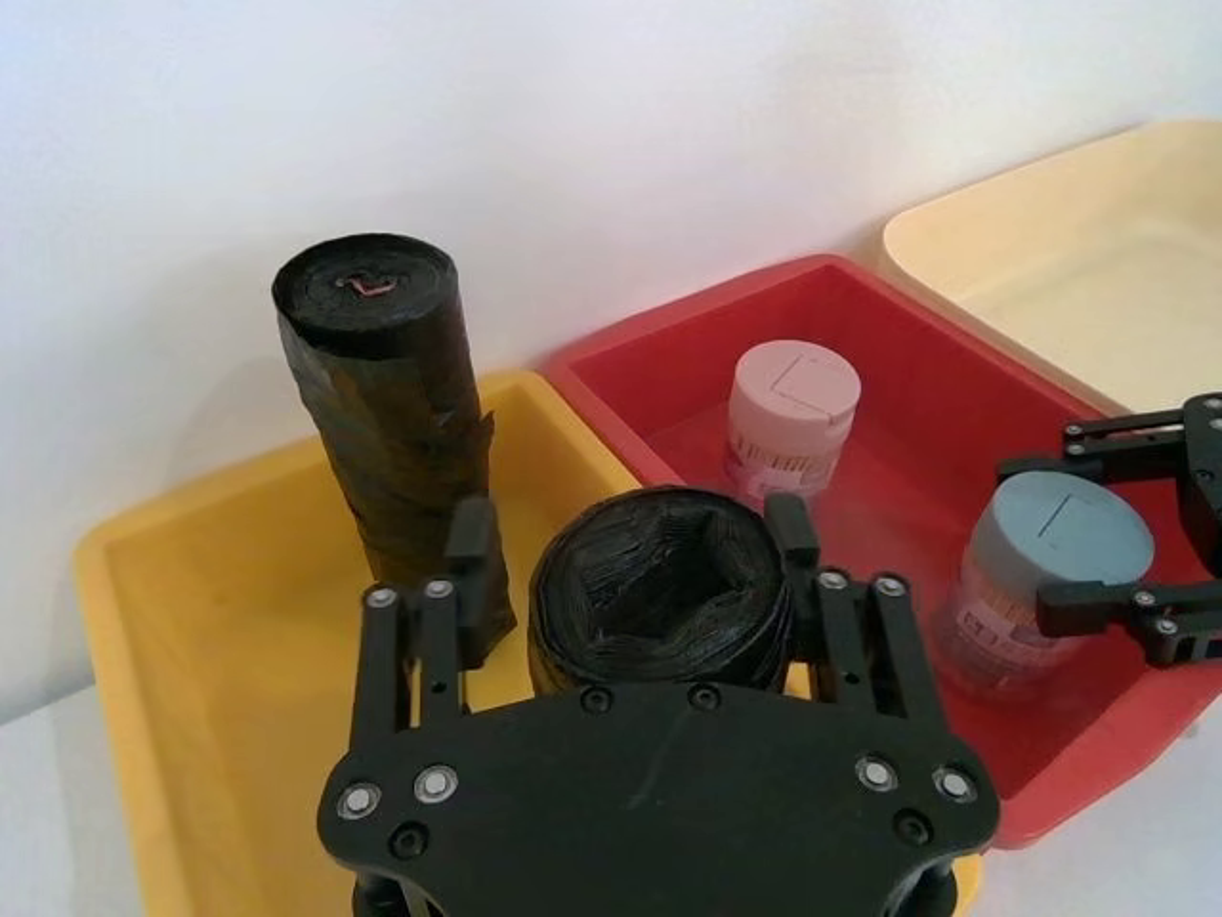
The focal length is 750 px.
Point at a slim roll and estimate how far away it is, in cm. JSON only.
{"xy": [384, 423], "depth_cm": 20.0}
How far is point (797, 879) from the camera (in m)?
0.090
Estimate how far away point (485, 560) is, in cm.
15.9
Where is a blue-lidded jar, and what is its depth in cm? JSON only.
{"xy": [1054, 537], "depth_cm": 24.7}
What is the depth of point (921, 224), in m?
0.434
